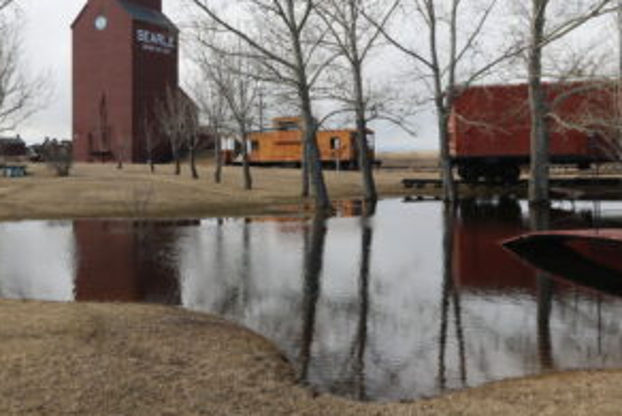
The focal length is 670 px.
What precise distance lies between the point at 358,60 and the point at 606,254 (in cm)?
1398

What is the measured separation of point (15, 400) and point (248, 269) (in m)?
7.94

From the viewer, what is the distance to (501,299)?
35.8 feet

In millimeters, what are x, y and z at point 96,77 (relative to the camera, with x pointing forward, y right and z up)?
(47597, -16032, 9665)

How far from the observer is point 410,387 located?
6780 millimetres

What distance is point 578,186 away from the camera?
32694 mm

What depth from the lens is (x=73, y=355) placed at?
21.5 ft

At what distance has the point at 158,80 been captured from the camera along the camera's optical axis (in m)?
48.8

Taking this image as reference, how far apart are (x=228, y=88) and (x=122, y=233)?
17.0 meters

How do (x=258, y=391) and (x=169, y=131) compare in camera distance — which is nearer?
(x=258, y=391)

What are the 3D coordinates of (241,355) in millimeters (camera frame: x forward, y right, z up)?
(7220, -762, -1519)

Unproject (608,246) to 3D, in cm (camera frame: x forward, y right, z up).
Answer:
(1684, 683, -80)

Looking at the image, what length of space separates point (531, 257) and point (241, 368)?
9.70 metres

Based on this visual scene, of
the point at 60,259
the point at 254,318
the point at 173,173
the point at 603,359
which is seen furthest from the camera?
the point at 173,173

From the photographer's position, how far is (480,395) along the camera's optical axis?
20.8 feet

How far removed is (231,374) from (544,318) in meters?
5.12

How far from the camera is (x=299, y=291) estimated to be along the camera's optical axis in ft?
37.2

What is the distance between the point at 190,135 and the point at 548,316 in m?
35.8

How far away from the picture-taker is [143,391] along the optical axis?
5.73 meters

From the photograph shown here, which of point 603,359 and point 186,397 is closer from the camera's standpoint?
point 186,397

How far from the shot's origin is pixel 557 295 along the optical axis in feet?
37.1

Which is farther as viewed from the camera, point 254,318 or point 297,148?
point 297,148

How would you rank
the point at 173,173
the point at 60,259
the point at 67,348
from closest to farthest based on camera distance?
the point at 67,348 < the point at 60,259 < the point at 173,173
